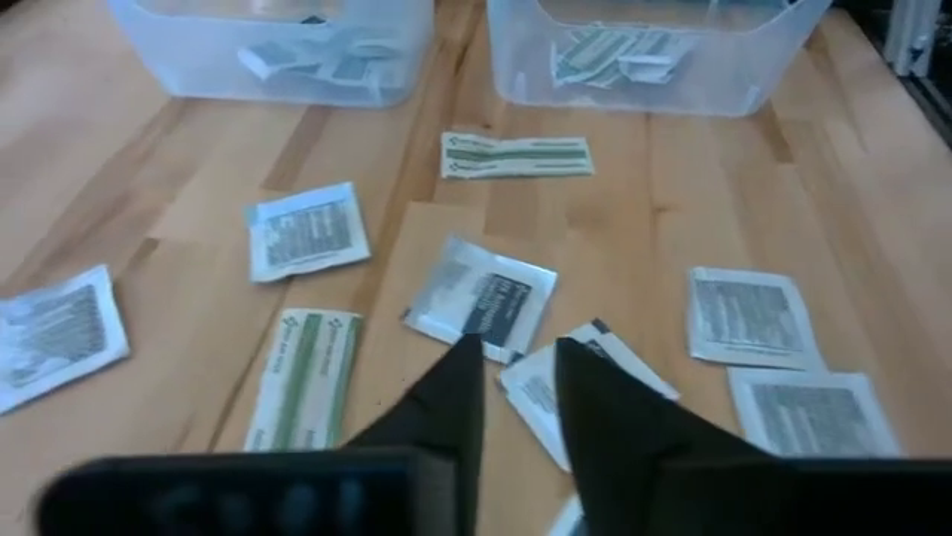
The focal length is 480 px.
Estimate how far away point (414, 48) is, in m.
0.318
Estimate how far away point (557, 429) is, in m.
0.183
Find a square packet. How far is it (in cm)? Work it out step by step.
Position in the image: (484, 297)
Opposite edges: (428, 280), (541, 322)
Size in pixels = √((541 − 428)² + (322 − 280)²) = 121 px
Actual size ≈ 5.7 cm
Distance from the camera = focal length × actual size ÷ size in pixels = 480 × 5.7 ÷ 121 = 22.6 cm
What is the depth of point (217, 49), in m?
0.297
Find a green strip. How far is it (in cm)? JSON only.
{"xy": [302, 364], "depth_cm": 20.3}
